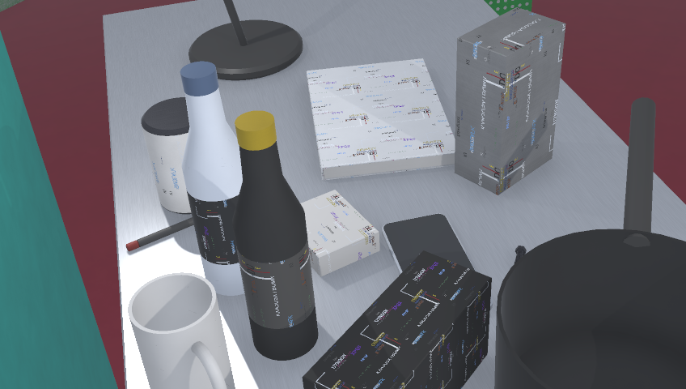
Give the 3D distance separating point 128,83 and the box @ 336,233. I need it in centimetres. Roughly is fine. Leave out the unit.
49
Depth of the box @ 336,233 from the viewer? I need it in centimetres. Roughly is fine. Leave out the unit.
85
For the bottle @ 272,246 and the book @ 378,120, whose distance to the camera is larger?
book
